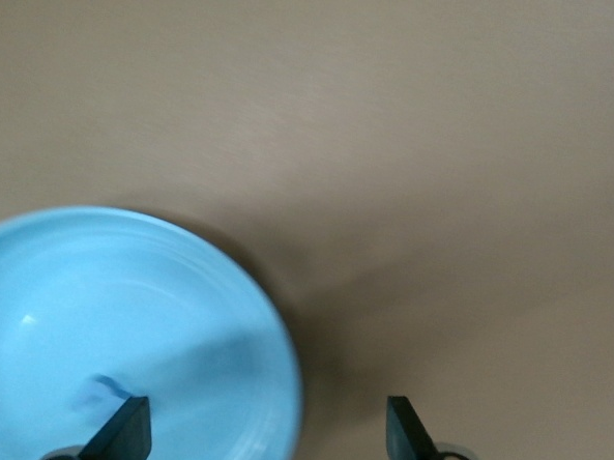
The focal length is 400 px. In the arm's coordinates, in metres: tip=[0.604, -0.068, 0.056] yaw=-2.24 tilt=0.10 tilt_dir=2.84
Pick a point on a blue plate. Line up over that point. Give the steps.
Blue plate: pixel (116, 311)
Going straight down, the gripper lands at: (272, 357)
Error right in the picture ≈ -0.082 m
Error up in the picture ≈ 0.025 m
Picture right, in the arm's axes = (cos(yaw), sin(yaw)) = (cos(-2.24), sin(-2.24)) = (-0.620, -0.784)
Picture up, in the arm's axes = (-sin(yaw), cos(yaw)) = (0.784, -0.620)
Move = error right × picture right + error up × picture up = -0.082 × (-0.620, -0.784) + 0.025 × (0.784, -0.620) = (0.070, 0.049) m
Target = tip + move = (0.604, -0.068) + (0.070, 0.049) = (0.674, -0.019) m
Length of the move = √(0.070² + 0.049²) = 0.085 m
Lined up before the move (within 0.02 m)? 0.085 ≥ 0.02, so no
